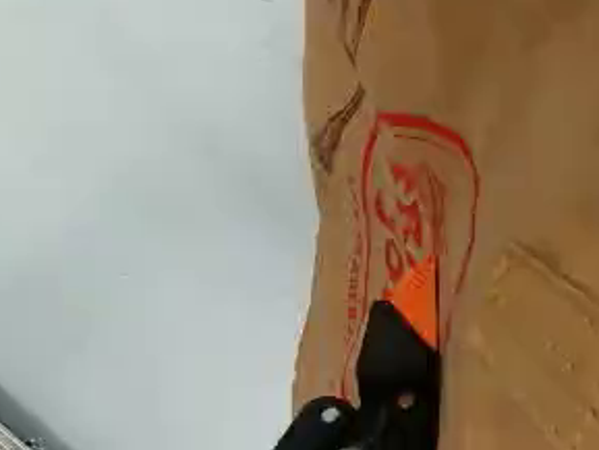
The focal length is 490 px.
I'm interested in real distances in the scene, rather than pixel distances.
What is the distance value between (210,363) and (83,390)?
150 millimetres

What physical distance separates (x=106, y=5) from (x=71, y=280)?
318mm

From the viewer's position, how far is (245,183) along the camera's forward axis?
2.111 feet

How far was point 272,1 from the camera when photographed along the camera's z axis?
583 millimetres

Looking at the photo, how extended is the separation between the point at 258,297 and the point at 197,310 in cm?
7.3

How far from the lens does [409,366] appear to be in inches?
5.05

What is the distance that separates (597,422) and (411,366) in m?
0.059

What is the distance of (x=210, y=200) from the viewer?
25.65 inches

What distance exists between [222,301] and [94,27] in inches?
13.44

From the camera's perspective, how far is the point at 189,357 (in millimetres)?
708

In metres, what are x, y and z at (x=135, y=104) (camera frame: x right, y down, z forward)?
(-0.175, -0.136, 0.627)

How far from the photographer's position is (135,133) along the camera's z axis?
636 millimetres

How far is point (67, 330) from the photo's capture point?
0.702 metres

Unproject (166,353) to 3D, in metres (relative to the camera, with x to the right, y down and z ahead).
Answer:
(-0.159, 0.162, 0.708)

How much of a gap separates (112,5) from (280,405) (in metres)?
0.527

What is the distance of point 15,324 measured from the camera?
703 millimetres

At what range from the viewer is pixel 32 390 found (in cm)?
72.4

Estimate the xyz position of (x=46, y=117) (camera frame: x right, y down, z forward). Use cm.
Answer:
(-26.5, -11.9, 63.8)
